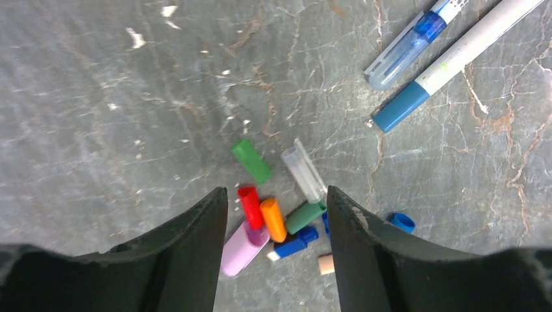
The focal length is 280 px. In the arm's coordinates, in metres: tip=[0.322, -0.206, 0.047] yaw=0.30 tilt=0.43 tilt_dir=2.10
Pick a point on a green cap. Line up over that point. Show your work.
Green cap: at (248, 157)
Spot straight below the gripper: (282, 164)
Gap right in the picture ≈ -0.021 m
Gap up in the picture ≈ 0.004 m
Picture right, in the arm's axes = (cos(yaw), sin(yaw)) = (cos(0.30), sin(0.30)) = (0.955, 0.296)
Picture up, in the arm's axes = (-sin(yaw), cos(yaw)) = (-0.296, 0.955)
Move = gap right * picture right + gap up * picture up = -0.021 * (0.955, 0.296) + 0.004 * (-0.296, 0.955) = (-0.021, -0.002) m
Goal = tip + move = (0.322, -0.206) + (-0.021, -0.002) = (0.301, -0.208) m
Distance to move = sqrt((-0.021)^2 + (-0.002)^2) = 0.021 m
Lined up to begin with (within 0.02 m)? 0.021 >= 0.02, so no
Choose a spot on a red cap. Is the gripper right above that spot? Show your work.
Red cap: at (248, 195)
Spot straight below the gripper: (282, 164)
Gap right in the picture ≈ -0.023 m
Gap up in the picture ≈ -0.024 m
Picture right, in the arm's axes = (cos(yaw), sin(yaw)) = (cos(0.30), sin(0.30)) = (0.955, 0.296)
Picture up, in the arm's axes = (-sin(yaw), cos(yaw)) = (-0.296, 0.955)
Move = gap right * picture right + gap up * picture up = -0.023 * (0.955, 0.296) + (-0.024) * (-0.296, 0.955) = (-0.015, -0.030) m
Goal = tip + move = (0.322, -0.206) + (-0.015, -0.030) = (0.307, -0.236) m
Distance to move = sqrt((-0.015)^2 + (-0.030)^2) = 0.034 m
Lined up (within 0.02 m)? 0.034 >= 0.02, so no
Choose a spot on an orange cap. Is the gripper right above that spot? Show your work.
Orange cap: at (271, 212)
Spot straight below the gripper: (282, 164)
Gap right in the picture ≈ -0.007 m
Gap up in the picture ≈ -0.037 m
Picture right, in the arm's axes = (cos(yaw), sin(yaw)) = (cos(0.30), sin(0.30)) = (0.955, 0.296)
Picture up, in the arm's axes = (-sin(yaw), cos(yaw)) = (-0.296, 0.955)
Move = gap right * picture right + gap up * picture up = -0.007 * (0.955, 0.296) + (-0.037) * (-0.296, 0.955) = (0.004, -0.037) m
Goal = tip + move = (0.322, -0.206) + (0.004, -0.037) = (0.326, -0.243) m
Distance to move = sqrt(0.004^2 + (-0.037)^2) = 0.037 m
Lined up (within 0.02 m)? 0.037 >= 0.02, so no
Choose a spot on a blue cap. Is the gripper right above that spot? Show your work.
Blue cap: at (413, 95)
Spot straight below the gripper: (282, 164)
Gap right in the picture ≈ 0.071 m
Gap up in the picture ≈ 0.045 m
Picture right, in the arm's axes = (cos(yaw), sin(yaw)) = (cos(0.30), sin(0.30)) = (0.955, 0.296)
Picture up, in the arm's axes = (-sin(yaw), cos(yaw)) = (-0.296, 0.955)
Move = gap right * picture right + gap up * picture up = 0.071 * (0.955, 0.296) + 0.045 * (-0.296, 0.955) = (0.054, 0.064) m
Goal = tip + move = (0.322, -0.206) + (0.054, 0.064) = (0.376, -0.142) m
Distance to move = sqrt(0.054^2 + 0.064^2) = 0.084 m
Lined up (within 0.02 m)? 0.084 >= 0.02, so no
